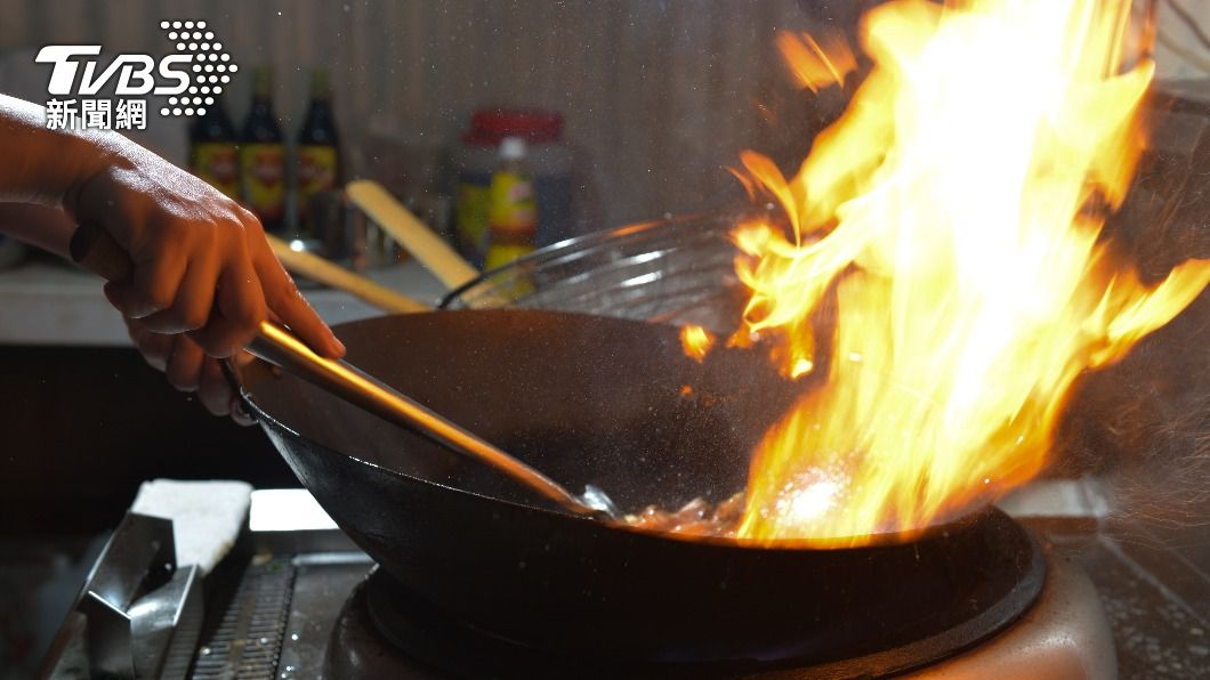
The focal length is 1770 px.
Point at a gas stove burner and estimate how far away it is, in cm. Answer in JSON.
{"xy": [817, 641], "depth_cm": 98.1}
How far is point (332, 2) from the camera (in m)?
1.388
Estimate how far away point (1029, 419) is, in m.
1.163
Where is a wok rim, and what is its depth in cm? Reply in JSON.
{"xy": [650, 534], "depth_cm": 91.2}
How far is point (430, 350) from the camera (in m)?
1.209
